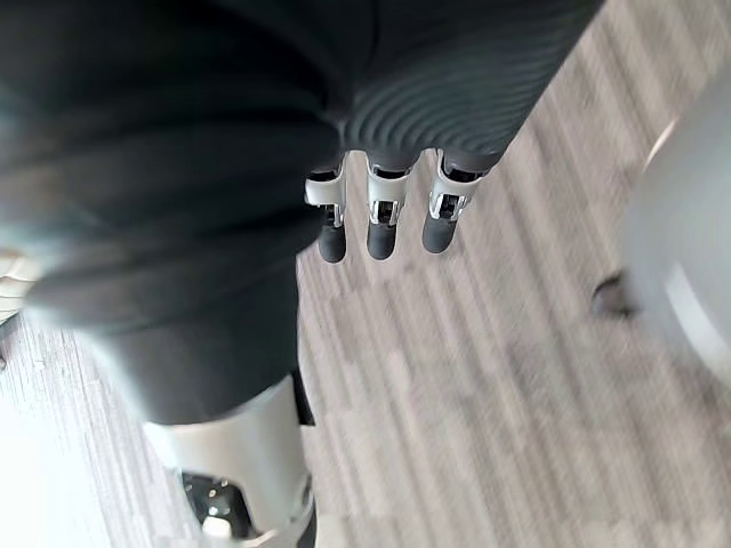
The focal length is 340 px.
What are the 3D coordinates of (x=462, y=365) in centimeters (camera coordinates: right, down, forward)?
(20.9, 15.3, 68.3)

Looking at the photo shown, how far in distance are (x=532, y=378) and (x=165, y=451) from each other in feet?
2.20

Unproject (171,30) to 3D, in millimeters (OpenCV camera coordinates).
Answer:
(-22, -30, 40)

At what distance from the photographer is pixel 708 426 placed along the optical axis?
0.50 metres

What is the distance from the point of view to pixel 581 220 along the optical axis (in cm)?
56.0

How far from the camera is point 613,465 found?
56.7cm

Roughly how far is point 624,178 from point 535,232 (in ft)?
0.47

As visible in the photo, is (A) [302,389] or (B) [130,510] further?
(B) [130,510]

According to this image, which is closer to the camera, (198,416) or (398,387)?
(198,416)

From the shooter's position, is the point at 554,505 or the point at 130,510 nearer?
the point at 554,505

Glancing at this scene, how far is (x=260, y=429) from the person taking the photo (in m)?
0.06

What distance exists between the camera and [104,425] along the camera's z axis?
145.5 cm

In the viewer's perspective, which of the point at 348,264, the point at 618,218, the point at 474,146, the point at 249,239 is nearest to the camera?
the point at 249,239

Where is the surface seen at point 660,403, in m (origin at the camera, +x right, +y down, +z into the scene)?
(0.466, 0.177, 0.527)

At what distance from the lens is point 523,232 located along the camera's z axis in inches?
23.78

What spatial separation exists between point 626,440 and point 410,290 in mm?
434

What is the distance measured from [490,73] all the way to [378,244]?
0.12 m

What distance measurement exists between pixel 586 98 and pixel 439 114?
0.63 m

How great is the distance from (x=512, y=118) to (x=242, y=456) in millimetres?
100

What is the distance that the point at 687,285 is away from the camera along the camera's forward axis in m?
0.19

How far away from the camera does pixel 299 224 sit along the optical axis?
0.06 metres

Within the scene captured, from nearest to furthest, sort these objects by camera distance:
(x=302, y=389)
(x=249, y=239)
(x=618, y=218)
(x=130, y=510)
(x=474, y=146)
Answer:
1. (x=249, y=239)
2. (x=302, y=389)
3. (x=474, y=146)
4. (x=618, y=218)
5. (x=130, y=510)

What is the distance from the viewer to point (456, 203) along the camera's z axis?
15.4cm
